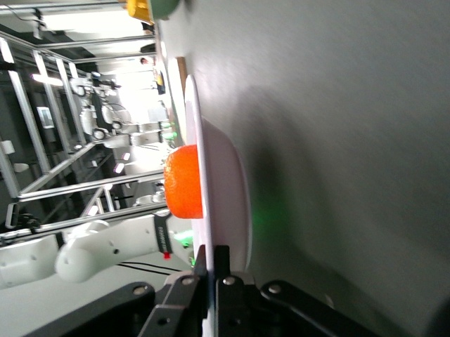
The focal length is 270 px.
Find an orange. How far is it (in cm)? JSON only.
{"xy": [181, 173], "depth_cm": 20.0}
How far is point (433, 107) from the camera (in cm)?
6.8
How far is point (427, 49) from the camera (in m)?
0.067
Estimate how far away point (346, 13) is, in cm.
9.2
